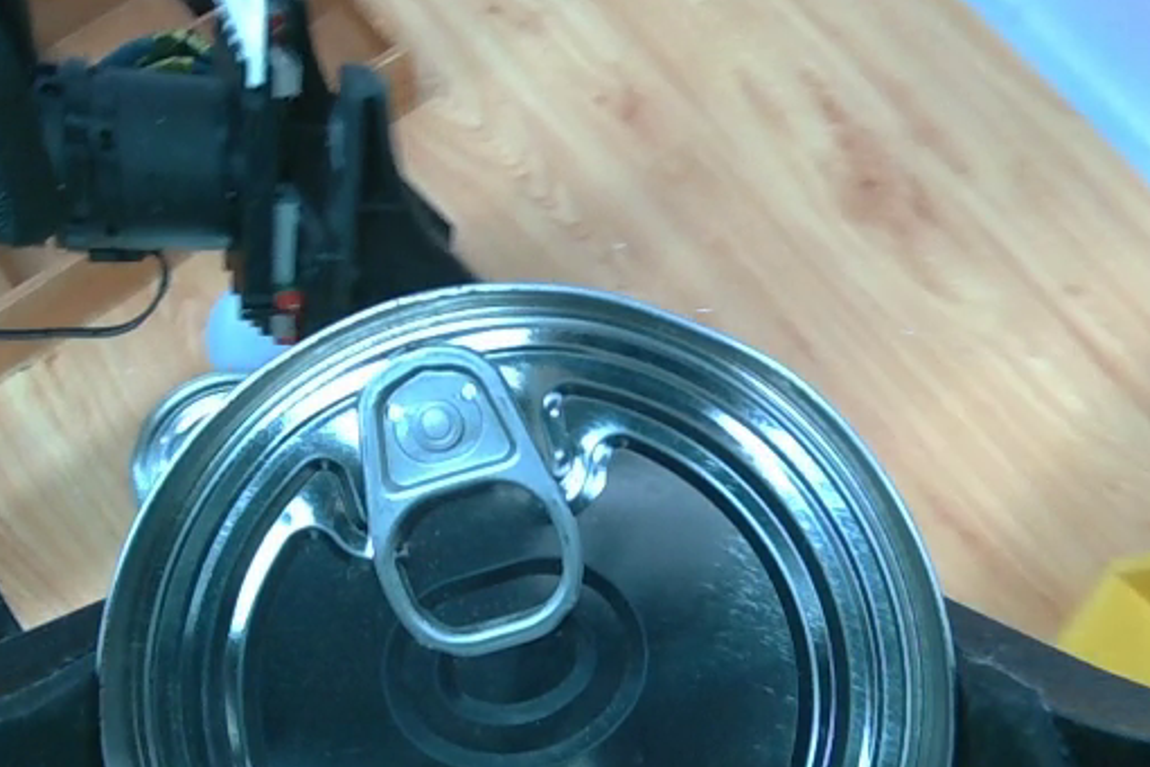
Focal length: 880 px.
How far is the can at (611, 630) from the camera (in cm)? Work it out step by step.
True size ≈ 8.0 cm
Opposite edges: (104, 630), (945, 630)
Apparent size = 945 − 104 = 841 px
Distance from the camera = focal length × true size / apparent size = 880 × 8.0 / 841 = 8.4 cm
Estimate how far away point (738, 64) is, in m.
0.57
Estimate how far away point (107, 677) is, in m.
0.08
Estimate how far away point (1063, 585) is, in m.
0.50
